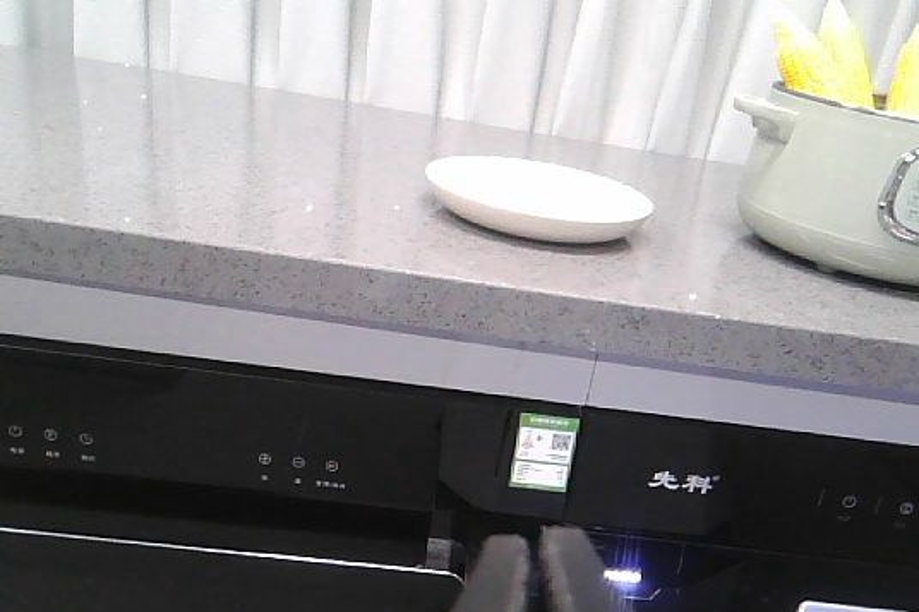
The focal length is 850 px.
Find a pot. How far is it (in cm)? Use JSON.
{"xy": [870, 192], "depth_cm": 65.9}
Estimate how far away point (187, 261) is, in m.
0.555
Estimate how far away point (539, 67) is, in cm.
111.8
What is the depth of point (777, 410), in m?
0.629
